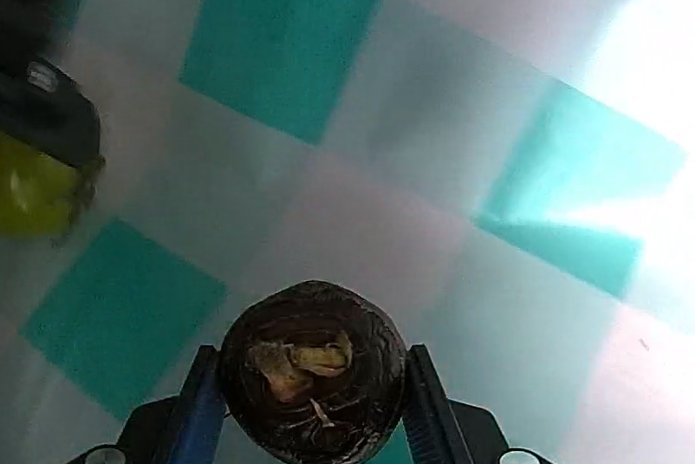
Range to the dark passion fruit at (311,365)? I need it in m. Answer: 0.10m.
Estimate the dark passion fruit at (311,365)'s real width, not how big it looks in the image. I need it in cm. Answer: 4cm.
